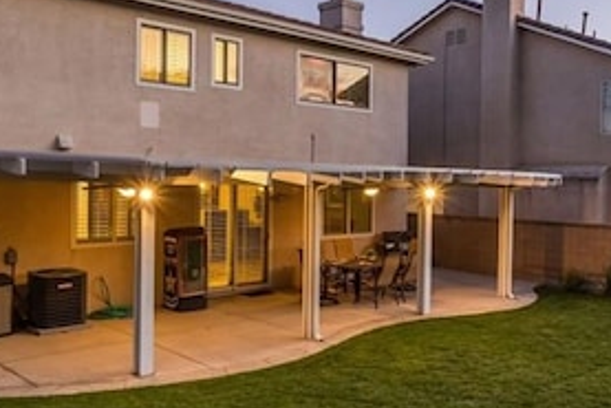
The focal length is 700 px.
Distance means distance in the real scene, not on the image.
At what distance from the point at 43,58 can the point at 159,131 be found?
7.05 feet

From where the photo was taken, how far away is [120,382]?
8.03 m

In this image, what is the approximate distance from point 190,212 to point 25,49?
3.91 m

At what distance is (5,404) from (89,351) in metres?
2.12

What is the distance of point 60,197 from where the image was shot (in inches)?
445

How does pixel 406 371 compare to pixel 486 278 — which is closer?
pixel 406 371

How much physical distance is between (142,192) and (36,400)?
246cm

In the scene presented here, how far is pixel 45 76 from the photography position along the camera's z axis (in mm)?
10935

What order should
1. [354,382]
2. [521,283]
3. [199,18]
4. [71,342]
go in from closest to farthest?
[354,382] → [71,342] → [199,18] → [521,283]

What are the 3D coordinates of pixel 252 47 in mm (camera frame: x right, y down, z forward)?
(-957, -2975, 13284)

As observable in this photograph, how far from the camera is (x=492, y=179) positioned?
1258 cm

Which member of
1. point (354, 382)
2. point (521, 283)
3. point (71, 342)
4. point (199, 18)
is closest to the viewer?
point (354, 382)

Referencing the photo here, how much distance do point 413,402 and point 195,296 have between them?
19.8 ft

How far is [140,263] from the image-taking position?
8.27 metres

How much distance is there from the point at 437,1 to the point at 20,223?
47.1 ft

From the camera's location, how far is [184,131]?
12448mm

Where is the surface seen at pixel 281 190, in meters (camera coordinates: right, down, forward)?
(-0.45, -0.29, 14.47)

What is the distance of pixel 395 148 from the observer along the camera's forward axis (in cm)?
1602

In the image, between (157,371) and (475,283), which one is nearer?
(157,371)

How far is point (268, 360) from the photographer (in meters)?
9.02

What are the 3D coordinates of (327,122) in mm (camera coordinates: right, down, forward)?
(507, -1726, 14624)

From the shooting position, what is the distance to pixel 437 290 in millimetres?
14710
